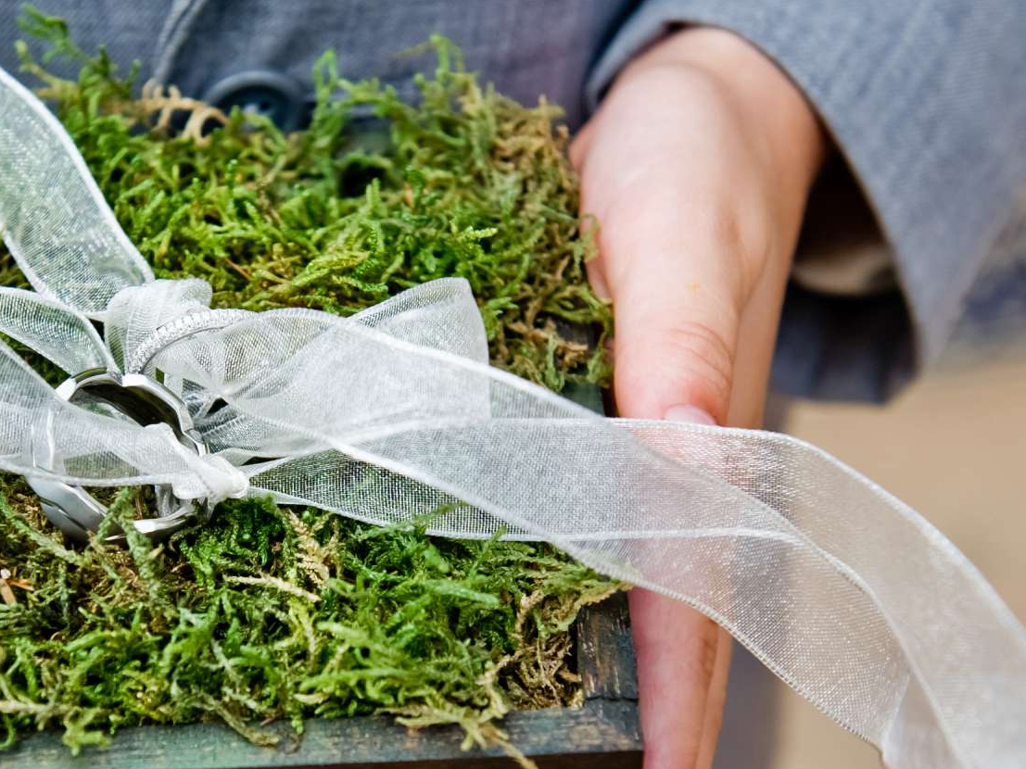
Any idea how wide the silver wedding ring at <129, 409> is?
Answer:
2.4 cm
